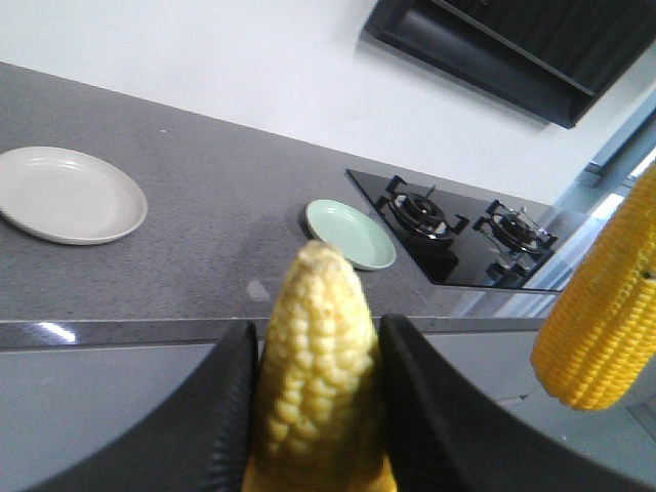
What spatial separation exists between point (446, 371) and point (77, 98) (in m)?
1.01

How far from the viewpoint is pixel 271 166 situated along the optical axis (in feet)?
3.71

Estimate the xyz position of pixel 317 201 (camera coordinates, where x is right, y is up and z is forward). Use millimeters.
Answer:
(4, 49, 1028)

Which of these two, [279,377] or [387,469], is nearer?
[279,377]

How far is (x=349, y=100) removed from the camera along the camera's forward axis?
4.198 feet

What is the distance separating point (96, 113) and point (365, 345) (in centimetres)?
97.5

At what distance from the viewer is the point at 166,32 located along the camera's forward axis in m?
0.98

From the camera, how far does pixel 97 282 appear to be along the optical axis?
627 millimetres

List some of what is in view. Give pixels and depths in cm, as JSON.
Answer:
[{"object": "black gas hob", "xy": [461, 232], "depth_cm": 129.7}]

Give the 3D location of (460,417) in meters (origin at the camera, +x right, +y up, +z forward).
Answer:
(0.022, -0.030, 0.078)

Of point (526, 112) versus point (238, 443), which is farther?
point (526, 112)

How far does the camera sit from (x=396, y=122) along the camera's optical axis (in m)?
1.40

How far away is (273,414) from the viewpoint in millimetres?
77

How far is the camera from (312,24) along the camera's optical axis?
3.588ft

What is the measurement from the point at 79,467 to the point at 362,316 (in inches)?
2.29

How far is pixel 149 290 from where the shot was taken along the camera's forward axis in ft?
2.16

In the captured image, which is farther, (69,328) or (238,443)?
(69,328)

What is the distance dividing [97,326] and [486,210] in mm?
1270
